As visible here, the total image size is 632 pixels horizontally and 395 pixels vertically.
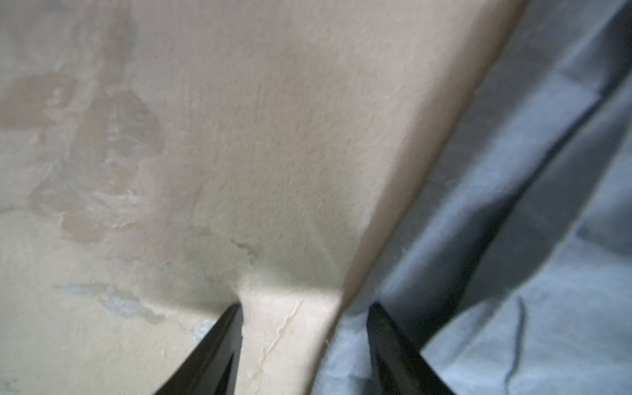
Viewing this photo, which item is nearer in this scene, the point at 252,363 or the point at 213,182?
the point at 213,182

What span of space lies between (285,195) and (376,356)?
7.0 centimetres

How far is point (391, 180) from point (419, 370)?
51 millimetres

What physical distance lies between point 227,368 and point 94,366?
76 millimetres

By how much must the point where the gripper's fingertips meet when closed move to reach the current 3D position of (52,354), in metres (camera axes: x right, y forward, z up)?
(-0.108, 0.001, -0.016)

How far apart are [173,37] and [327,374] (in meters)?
0.123

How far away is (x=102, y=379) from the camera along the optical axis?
0.102 metres

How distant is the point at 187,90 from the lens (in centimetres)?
5.6

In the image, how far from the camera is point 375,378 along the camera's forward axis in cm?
8.6

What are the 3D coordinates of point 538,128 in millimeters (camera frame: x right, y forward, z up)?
(58, 54, 14)

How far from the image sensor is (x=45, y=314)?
0.086 metres

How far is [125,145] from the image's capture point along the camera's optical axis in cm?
6.1

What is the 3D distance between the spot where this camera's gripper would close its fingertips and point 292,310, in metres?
0.019

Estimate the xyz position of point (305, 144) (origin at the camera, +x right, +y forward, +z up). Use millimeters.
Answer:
(0, 61, 12)

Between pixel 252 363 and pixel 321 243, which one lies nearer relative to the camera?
pixel 321 243

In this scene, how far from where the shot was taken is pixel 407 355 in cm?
6.7

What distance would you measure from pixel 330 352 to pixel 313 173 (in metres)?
0.071

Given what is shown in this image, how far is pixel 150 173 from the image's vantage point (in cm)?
6.4

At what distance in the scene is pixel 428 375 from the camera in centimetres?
6.2

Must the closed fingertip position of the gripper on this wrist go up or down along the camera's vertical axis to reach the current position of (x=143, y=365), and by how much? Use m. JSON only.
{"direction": "down", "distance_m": 0.022}

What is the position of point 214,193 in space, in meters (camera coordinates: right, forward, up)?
(-0.027, 0.066, -0.001)

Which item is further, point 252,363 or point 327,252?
point 252,363

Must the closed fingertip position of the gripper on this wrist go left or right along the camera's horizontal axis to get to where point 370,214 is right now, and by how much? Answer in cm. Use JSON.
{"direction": "right", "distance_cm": 2.1}

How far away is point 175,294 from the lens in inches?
3.14

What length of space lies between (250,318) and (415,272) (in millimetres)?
60
